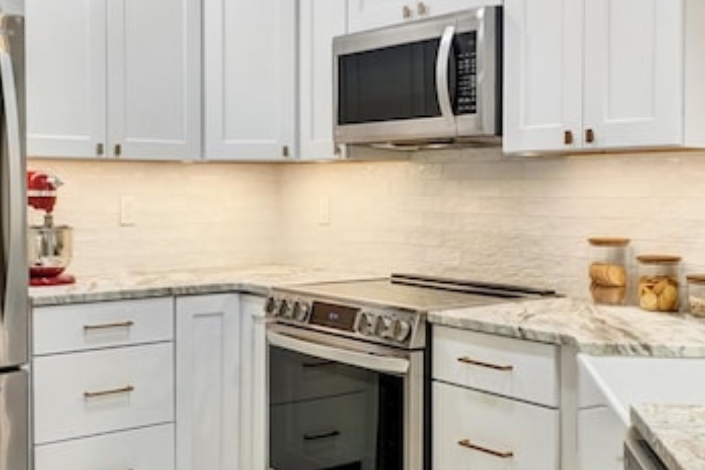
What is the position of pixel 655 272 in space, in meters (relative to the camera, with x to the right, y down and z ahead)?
(0.89, 0.11, 2.85)

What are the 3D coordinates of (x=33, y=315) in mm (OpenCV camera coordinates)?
(-1041, 261, 3095)

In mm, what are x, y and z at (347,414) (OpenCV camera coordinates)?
(-16, 573, 3031)

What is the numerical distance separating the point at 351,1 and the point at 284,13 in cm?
38

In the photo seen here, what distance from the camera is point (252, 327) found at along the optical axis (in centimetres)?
359

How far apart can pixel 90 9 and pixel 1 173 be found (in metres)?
0.98

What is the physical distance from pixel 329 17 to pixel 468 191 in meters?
0.85

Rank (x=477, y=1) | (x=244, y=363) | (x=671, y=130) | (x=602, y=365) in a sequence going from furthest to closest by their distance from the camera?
(x=244, y=363)
(x=477, y=1)
(x=671, y=130)
(x=602, y=365)

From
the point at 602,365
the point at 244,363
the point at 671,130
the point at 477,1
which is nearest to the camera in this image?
the point at 602,365

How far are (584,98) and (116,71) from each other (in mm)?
1768

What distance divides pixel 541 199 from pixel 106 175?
1745 millimetres

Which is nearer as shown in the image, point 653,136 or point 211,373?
point 653,136

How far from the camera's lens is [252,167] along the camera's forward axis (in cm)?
431

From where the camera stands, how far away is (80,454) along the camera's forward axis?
324cm

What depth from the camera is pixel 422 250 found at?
12.1ft

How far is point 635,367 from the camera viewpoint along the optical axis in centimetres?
215

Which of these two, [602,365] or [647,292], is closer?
[602,365]

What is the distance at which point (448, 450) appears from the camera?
2.74 m

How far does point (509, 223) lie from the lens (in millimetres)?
3374

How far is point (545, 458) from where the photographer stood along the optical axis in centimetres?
245

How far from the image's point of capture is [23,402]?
9.58ft

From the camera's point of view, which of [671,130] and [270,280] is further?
[270,280]

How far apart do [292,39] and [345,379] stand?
149 cm
